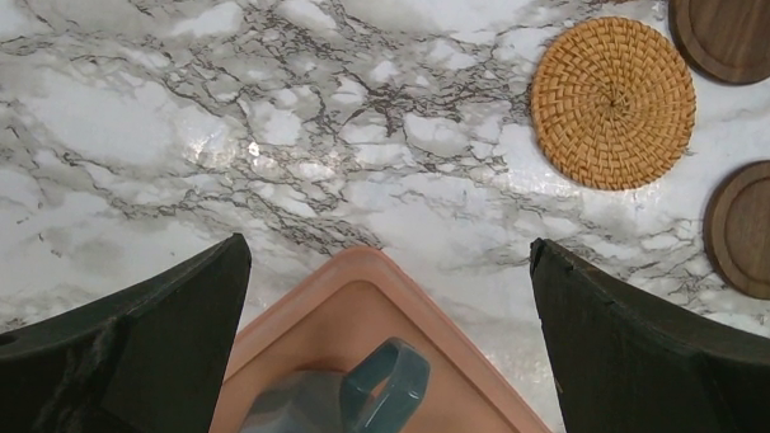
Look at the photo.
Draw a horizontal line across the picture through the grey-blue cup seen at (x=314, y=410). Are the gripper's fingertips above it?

yep

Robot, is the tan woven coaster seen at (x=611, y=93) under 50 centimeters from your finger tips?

yep

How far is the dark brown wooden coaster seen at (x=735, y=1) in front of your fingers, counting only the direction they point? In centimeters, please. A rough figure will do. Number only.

21

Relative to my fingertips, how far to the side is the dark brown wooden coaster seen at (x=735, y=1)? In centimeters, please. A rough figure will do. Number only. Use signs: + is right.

21

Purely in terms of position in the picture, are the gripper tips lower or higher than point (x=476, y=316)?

higher

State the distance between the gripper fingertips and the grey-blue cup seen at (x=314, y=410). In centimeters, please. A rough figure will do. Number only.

9

